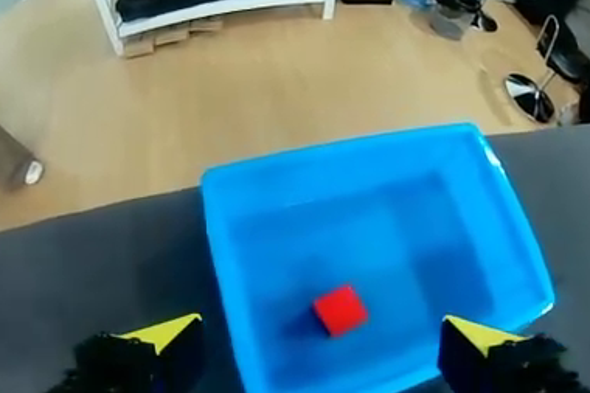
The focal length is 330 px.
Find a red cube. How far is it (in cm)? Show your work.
Pixel: (337, 311)
Endpoints: (320, 321), (360, 299)
Apparent size = √((360 - 320)² + (321 - 299)²) = 46 px
Actual size ≈ 3.1 cm
Distance from the camera = focal length · actual size / apparent size = 330 · 3.1 / 46 = 22.2 cm
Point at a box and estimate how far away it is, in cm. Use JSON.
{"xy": [430, 232], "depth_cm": 28.2}
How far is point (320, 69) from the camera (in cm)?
135.5
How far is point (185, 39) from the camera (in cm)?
137.1
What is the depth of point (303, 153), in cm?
21.9
